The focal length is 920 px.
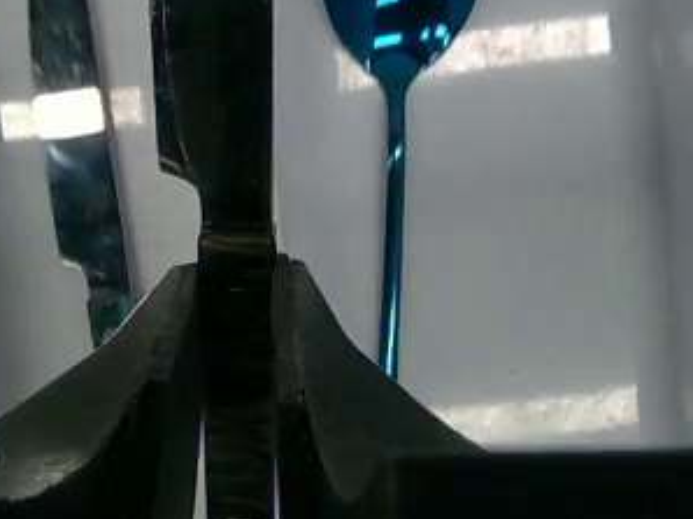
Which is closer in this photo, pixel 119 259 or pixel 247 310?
pixel 247 310

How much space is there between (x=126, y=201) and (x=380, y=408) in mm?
164

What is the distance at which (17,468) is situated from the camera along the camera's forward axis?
2.81 inches

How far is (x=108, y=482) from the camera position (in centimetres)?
6.9

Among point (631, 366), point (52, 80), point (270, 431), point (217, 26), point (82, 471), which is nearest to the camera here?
point (82, 471)

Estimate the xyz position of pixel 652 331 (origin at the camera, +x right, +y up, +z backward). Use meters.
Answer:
(0.080, -0.018, -0.252)

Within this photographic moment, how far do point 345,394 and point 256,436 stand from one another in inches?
1.54

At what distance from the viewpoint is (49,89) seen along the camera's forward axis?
0.759 feet

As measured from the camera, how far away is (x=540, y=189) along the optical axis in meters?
0.24

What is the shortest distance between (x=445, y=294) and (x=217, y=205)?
13.5cm

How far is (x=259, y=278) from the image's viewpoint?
0.12m

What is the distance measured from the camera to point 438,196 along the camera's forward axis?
0.24m

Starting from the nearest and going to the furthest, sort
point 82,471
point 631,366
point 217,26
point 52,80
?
point 82,471, point 217,26, point 52,80, point 631,366

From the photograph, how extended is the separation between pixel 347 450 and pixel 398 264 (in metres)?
0.17

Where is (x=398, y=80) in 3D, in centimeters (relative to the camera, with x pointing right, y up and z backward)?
(1.3, 4.4, -22.4)

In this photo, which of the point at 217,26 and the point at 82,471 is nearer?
the point at 82,471

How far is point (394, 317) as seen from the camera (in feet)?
0.80

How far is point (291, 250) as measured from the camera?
0.24 m

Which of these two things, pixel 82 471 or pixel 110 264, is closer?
pixel 82 471

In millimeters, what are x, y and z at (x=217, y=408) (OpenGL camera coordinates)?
(-18, -20, -128)

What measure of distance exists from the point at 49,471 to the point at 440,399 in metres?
0.19

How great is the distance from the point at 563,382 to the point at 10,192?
0.15 metres

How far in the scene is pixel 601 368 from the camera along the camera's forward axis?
25.3 centimetres
